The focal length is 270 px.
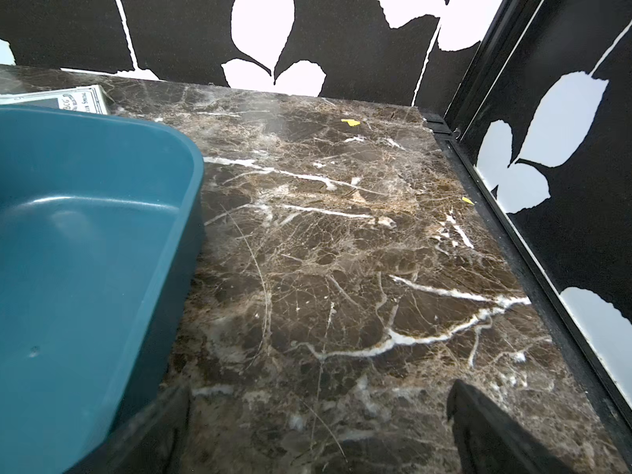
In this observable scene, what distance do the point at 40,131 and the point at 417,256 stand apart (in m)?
0.288

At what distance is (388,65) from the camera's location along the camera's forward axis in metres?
0.386

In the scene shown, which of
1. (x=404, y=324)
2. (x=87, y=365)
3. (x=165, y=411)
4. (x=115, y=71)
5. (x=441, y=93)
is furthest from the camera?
(x=441, y=93)

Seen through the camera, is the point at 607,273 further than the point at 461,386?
Yes

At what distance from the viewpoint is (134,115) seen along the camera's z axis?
0.296 m

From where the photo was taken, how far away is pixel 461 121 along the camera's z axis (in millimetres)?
425

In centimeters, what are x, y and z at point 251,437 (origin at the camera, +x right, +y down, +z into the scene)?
(-3.4, 9.9, 13.9)

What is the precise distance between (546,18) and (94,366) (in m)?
0.509

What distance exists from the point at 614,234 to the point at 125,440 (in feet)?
1.206

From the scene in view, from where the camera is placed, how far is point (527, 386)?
0.581 ft

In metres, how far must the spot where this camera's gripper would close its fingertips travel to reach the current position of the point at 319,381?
0.073

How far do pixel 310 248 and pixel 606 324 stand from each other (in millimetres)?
284

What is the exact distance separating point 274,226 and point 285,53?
0.261 m

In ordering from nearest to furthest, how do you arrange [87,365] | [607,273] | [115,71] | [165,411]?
[165,411] < [87,365] < [607,273] < [115,71]

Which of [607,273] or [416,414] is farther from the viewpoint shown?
[607,273]

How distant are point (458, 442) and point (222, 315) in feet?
0.467

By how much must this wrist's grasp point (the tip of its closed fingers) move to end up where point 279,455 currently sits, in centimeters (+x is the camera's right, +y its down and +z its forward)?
(-2.0, 5.4, 4.3)

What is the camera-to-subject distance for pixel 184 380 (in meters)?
0.150

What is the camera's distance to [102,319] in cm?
16.2

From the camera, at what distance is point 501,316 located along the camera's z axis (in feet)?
0.678

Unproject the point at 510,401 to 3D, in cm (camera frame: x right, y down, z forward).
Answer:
(12.7, 10.0, 17.0)

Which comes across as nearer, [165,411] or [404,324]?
[165,411]

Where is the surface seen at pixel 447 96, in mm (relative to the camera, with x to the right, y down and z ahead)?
(208, -206, 424)

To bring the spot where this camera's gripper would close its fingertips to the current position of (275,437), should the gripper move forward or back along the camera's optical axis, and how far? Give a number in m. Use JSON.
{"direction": "forward", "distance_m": 0.047}

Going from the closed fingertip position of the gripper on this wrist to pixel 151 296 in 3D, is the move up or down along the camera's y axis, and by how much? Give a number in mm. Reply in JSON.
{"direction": "up", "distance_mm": 29}

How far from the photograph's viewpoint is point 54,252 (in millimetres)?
182

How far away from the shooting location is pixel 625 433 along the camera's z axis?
7.19 inches
